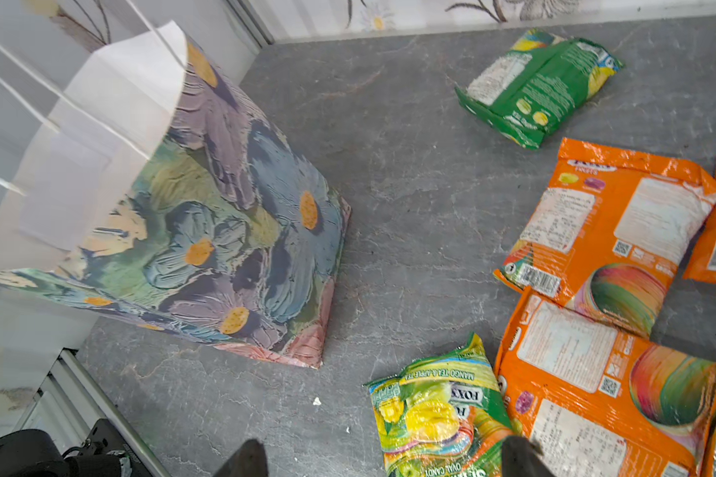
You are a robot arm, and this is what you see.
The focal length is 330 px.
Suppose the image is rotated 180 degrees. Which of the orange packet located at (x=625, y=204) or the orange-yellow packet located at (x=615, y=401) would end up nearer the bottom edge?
the orange packet

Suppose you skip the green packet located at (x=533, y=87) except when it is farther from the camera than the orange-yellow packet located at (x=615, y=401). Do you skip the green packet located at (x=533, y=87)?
no

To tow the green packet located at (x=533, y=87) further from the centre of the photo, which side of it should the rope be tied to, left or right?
right

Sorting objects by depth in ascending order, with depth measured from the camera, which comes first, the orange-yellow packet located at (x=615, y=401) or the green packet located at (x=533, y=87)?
the orange-yellow packet

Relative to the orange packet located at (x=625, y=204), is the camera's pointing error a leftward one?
yes

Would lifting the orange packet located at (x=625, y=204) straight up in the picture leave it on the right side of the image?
yes

